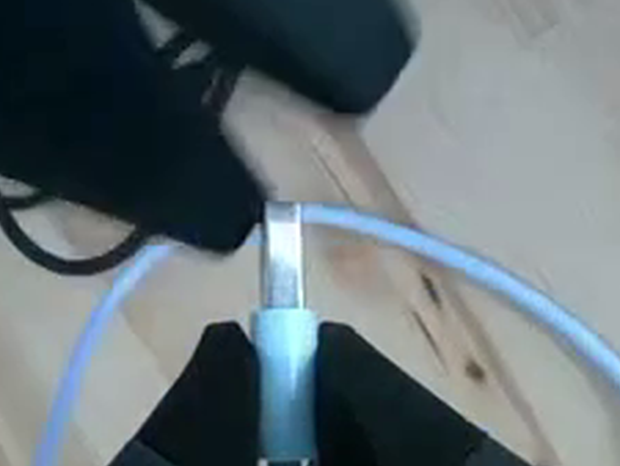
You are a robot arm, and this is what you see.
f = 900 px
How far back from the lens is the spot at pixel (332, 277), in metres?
around 0.221m
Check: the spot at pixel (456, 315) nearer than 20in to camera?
yep
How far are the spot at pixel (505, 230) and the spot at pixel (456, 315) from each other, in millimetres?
around 24mm
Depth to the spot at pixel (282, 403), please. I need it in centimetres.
around 9.2cm
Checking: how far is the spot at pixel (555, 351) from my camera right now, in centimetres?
around 19.9cm
